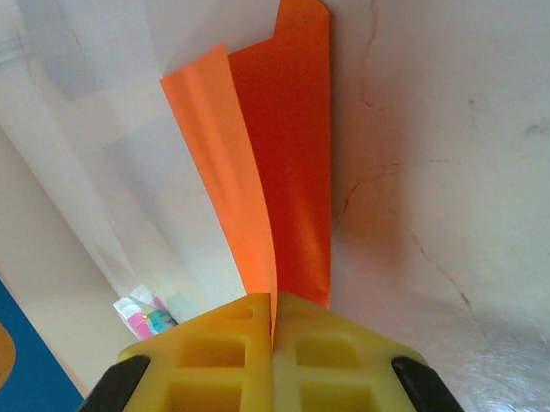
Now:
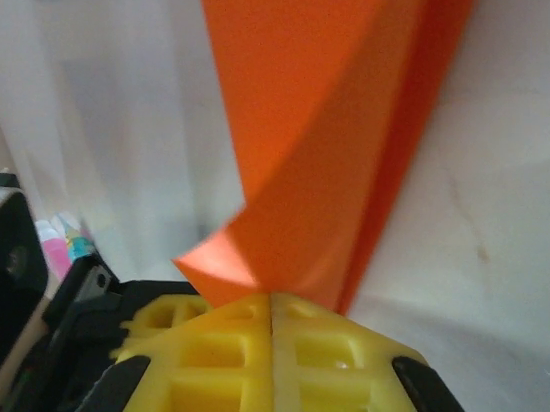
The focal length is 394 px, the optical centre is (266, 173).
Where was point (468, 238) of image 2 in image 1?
[446, 284]
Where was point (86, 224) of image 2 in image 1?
[157, 295]
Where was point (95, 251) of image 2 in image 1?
[172, 321]
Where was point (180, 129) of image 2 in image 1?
[198, 213]
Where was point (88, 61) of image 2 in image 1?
[112, 165]
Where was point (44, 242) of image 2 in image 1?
[129, 318]
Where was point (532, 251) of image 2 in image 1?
[499, 290]
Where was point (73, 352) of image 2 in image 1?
out of view
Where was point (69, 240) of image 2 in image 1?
[146, 316]
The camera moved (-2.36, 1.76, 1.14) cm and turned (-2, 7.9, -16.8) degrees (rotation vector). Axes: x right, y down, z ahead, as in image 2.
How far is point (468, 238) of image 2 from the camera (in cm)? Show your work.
In image 1: (446, 284)
Lens distortion: small
Corrected for the turn = (446, 284) rotated by (2, -7.9, 16.8) degrees = (348, 302)
Disparity in x = 348 - 468 = -120 px
Pixels from centre = 348 - 266 = 82 px
Depth = (focal length × move right - pixels from centre × move ahead) / disparity = (394 × (-2.36) - 82 × 1.14) / (-120) = (-929.84 - 93.48) / (-120) = -1023.32 / (-120) = 8.5 cm
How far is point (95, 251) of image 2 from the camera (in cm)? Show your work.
In image 1: (172, 321)
Lens distortion: small
Corrected for the turn = (172, 321) rotated by (2, -7.9, 16.8) degrees = (75, 270)
Disparity in x = 75 - 95 = -20 px
Pixels from centre = 75 - 266 = -191 px
Depth = (focal length × move right - pixels from centre × move ahead) / disparity = (394 × (-2.36) - (-191) × 1.14) / (-20) = (-929.84 - (-217.74)) / (-20) = -712.1 / (-20) = 35.6 cm
